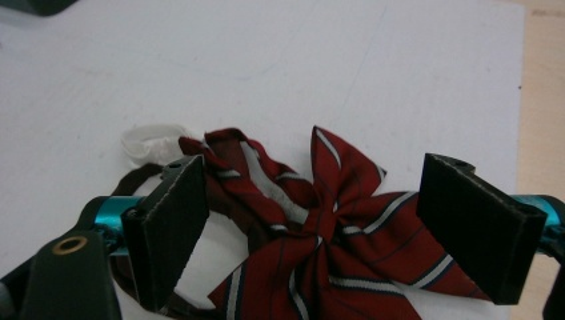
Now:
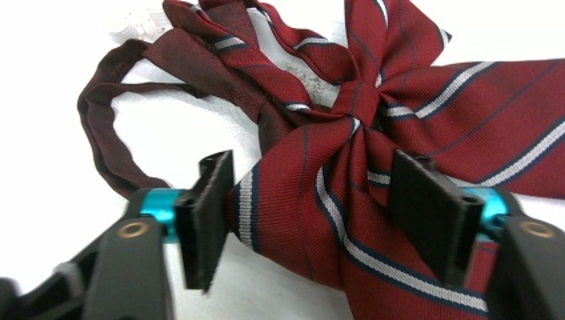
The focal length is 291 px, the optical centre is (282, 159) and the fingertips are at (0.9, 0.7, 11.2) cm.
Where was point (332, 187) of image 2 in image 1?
[301, 288]
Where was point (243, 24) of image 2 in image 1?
[238, 158]
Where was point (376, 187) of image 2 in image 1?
[339, 288]
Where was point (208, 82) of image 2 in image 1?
[211, 201]
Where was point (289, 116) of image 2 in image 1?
[271, 232]
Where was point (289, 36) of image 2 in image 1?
[272, 168]
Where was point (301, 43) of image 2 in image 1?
[281, 176]
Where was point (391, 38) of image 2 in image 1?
[343, 176]
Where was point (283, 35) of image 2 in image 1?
[267, 167]
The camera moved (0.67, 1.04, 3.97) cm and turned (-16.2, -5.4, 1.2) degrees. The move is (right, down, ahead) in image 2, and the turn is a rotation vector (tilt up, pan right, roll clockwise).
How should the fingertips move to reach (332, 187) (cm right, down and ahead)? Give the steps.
Match in image 1: (301, 288)
Lens distortion: small, but the point shifts too little to triangulate reliably
Estimated depth: about 9.6 cm
Right of the camera = (x - centre x) * depth / focal length = (332 - 282) * 9.6 / 291 = 1.6 cm
Down from the camera = (y - centre y) * depth / focal length = (187 - 159) * 9.6 / 291 = 0.9 cm
Offset = (right, down, depth) - fingertips = (1.6, 0.9, 9.6) - (0.9, 0.7, 11.2) = (0.7, 0.2, -1.6) cm
Is that point where the fingertips would close? yes
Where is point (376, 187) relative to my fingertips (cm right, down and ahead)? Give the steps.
Match in image 1: (339, 288)
Lens distortion: small
Corrected for the turn = (339, 288) rotated by (16.2, 5.4, -1.2) degrees = (364, 199)
Shift in x = 364 - 376 = -12 px
Pixels from centre = 364 - 282 = 82 px
Depth = (focal length * move right - pixels from centre * move ahead) / shift = (291 * 0.67 - 82 * 3.97) / (-12) = (194.97 - 325.54) / (-12) = -130.57 / (-12) = 10.9 cm
Right of the camera = (x - centre x) * depth / focal length = (376 - 282) * 10.9 / 291 = 3.5 cm
Down from the camera = (y - centre y) * depth / focal length = (187 - 159) * 10.9 / 291 = 1.0 cm
Offset = (right, down, depth) - fingertips = (3.5, 1.0, 10.9) - (0.9, 0.7, 11.2) = (2.6, 0.3, -0.3) cm
Is that point where the fingertips would close? maybe
